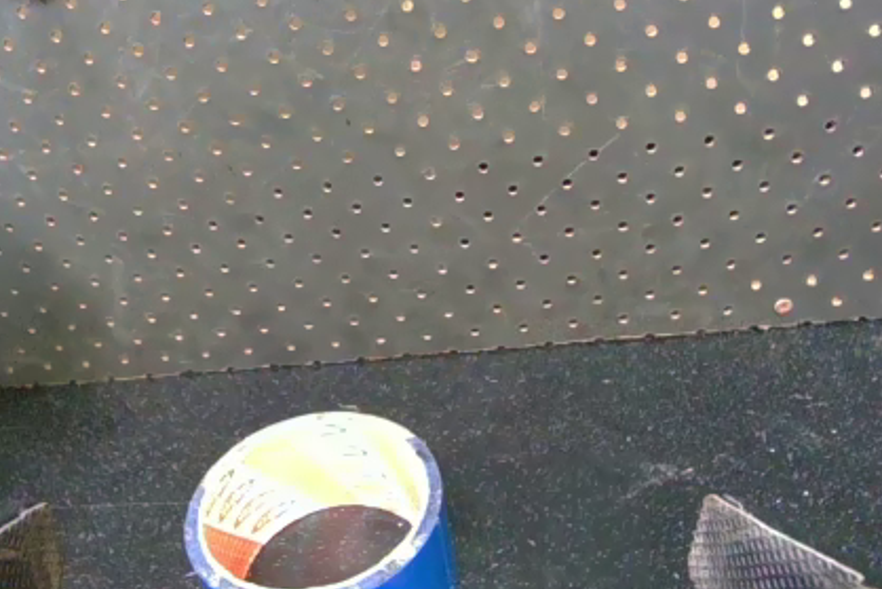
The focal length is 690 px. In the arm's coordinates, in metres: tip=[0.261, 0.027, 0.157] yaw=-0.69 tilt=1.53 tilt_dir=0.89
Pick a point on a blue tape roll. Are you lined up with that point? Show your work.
Blue tape roll: pixel (321, 533)
Where the gripper would land, going straight down: below the picture
Offset right in the picture ≈ -0.052 m
Offset up in the picture ≈ 0.131 m
Picture right, in the arm's axes = (cos(yaw), sin(yaw)) = (cos(-0.69), sin(-0.69)) = (0.771, -0.637)
Picture up, in the arm's axes = (-sin(yaw), cos(yaw)) = (0.637, 0.771)
Move = offset right × picture right + offset up × picture up = -0.052 × (0.771, -0.637) + 0.131 × (0.637, 0.771) = (0.043, 0.134) m
New position = tip + move = (0.261, 0.027) + (0.043, 0.134) = (0.304, 0.161) m
Distance to move = √(0.043² + 0.134²) = 0.141 m
Lined up (within 0.02 m)? 0.141 ≥ 0.02, so no
